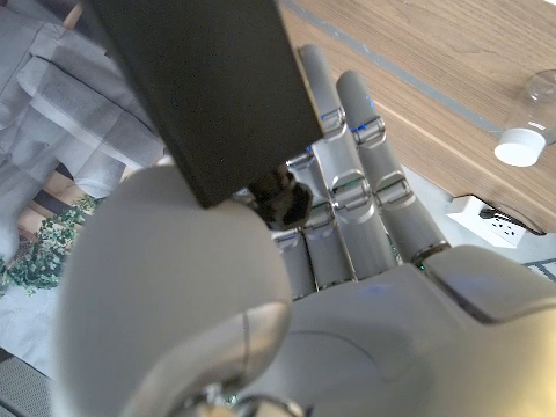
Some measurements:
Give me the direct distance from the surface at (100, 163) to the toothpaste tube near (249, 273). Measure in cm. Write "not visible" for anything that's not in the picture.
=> not visible
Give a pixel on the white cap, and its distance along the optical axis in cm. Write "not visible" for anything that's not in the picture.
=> (520, 147), 24.6 cm
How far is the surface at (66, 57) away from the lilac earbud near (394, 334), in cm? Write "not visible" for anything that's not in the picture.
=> not visible
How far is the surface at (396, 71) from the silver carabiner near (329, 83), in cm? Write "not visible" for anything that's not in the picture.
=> not visible
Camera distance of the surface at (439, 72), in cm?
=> 33.0 cm.
